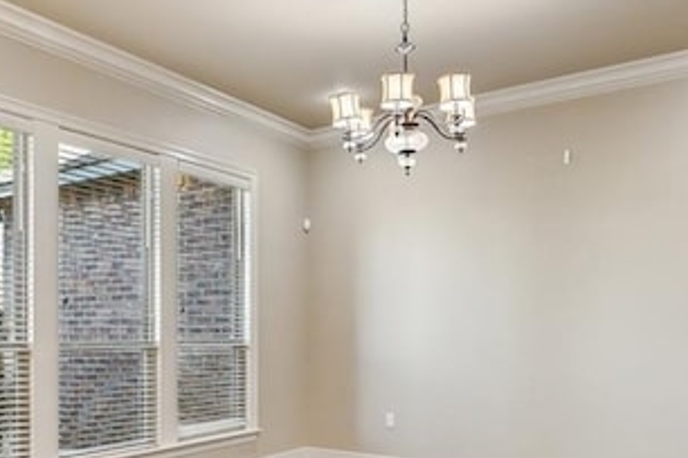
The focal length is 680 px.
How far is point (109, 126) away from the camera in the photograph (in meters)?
4.47

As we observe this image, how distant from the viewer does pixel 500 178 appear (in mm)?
5778

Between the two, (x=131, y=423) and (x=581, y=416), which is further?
(x=581, y=416)

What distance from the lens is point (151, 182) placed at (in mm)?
4807

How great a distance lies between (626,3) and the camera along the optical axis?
434 cm

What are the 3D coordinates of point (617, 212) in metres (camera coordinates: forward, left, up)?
(5.36, -1.88, 0.08)

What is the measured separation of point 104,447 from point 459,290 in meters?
3.10

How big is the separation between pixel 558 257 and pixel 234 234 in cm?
250

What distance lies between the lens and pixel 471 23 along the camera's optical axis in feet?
14.6

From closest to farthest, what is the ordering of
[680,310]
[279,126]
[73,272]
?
[73,272]
[680,310]
[279,126]

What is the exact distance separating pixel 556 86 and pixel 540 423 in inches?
98.7

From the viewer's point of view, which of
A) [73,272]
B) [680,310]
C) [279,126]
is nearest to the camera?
[73,272]

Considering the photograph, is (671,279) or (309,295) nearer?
(671,279)

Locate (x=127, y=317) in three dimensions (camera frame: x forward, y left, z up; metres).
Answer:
(4.51, 1.50, -0.61)

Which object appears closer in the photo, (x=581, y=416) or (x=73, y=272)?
(x=73, y=272)

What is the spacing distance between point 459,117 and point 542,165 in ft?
7.65

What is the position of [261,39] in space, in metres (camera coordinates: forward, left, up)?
(4.48, 0.55, 1.17)

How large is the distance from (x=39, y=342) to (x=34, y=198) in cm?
86

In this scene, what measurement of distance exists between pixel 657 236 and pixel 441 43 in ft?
6.66

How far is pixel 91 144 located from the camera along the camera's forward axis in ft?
14.2

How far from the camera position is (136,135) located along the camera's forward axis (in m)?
4.68

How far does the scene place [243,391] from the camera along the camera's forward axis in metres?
5.58

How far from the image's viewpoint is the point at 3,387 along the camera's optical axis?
3.56 meters
